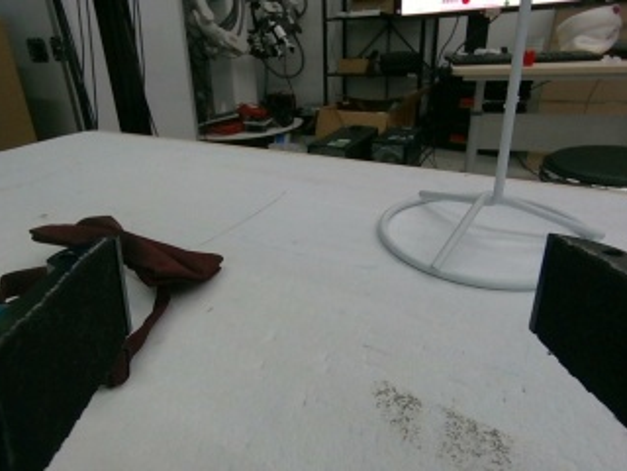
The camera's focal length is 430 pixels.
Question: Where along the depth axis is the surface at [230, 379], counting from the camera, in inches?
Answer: 7.0 inches, roughly.

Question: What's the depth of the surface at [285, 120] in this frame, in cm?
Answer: Approximately 311.9 centimetres.

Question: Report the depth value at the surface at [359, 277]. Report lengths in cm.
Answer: 25.1 centimetres, roughly.

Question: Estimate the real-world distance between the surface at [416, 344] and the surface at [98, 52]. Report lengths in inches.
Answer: They're about 64.6 inches apart.

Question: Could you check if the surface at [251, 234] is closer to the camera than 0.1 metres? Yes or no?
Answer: No

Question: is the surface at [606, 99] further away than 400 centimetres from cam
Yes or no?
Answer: No

